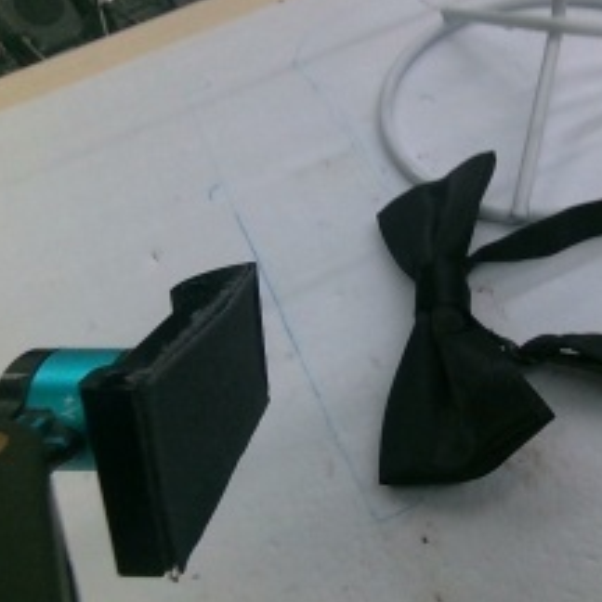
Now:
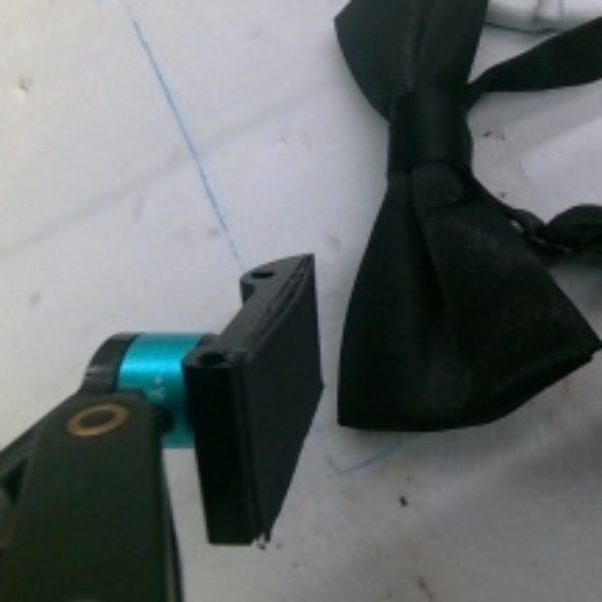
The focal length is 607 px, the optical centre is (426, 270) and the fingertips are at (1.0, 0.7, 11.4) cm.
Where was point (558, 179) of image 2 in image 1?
[529, 319]
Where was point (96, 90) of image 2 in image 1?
[207, 259]
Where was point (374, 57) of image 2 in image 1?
[405, 239]
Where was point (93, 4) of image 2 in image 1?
[207, 202]
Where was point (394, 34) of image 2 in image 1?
[418, 225]
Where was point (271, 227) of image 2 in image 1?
[331, 351]
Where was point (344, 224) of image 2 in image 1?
[383, 349]
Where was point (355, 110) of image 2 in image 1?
[390, 273]
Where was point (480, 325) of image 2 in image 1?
[476, 407]
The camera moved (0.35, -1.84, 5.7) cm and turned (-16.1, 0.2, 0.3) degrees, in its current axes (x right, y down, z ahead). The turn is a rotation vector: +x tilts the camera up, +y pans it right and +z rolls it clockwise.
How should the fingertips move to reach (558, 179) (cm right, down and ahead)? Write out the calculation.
In image 1: (529, 319)
Lens distortion: small
With the camera's turn undone = (529, 319) rotated by (16.1, -0.2, -0.3) degrees = (528, 146)
Parallax in y = 146 - 179 = -33 px
Pixels from centre = 146 - 270 = -124 px
Depth = (focal length * move down - pixels from centre * move ahead) / parallax = (607 * (-1.84) - (-124) * 5.7) / (-33) = (-1116.88 - (-706.8)) / (-33) = -410.08 / (-33) = 12.4 cm
Right of the camera = (x - centre x) * depth / focal length = (558 - 426) * 12.4 / 607 = 2.7 cm
Down from the camera = (y - centre y) * depth / focal length = (179 - 270) * 12.4 / 607 = -1.9 cm
Offset = (right, down, depth) - fingertips = (2.7, -1.9, 12.4) - (1.0, 0.7, 11.4) = (1.7, -2.6, 1.0) cm
Between the fingers? no
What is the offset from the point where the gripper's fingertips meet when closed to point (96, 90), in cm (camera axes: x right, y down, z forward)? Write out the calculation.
In image 1: (207, 259)
Lens distortion: small
With the camera's turn undone = (207, 259) rotated by (16.1, -0.2, -0.3) degrees = (194, 84)
Parallax in x = 194 - 96 = 98 px
Pixels from centre = 194 - 426 = -232 px
Depth = (focal length * move right - pixels from centre * move ahead) / parallax = (607 * 0.35 - (-232) * 5.7) / 98 = (212.45 - (-1322.4)) / 98 = 1534.85 / 98 = 15.7 cm
Right of the camera = (x - centre x) * depth / focal length = (96 - 426) * 15.7 / 607 = -8.5 cm
Down from the camera = (y - centre y) * depth / focal length = (90 - 270) * 15.7 / 607 = -4.7 cm
Offset = (right, down, depth) - fingertips = (-8.5, -4.7, 15.7) - (1.0, 0.7, 11.4) = (-9.5, -5.4, 4.3) cm
Between the fingers? no
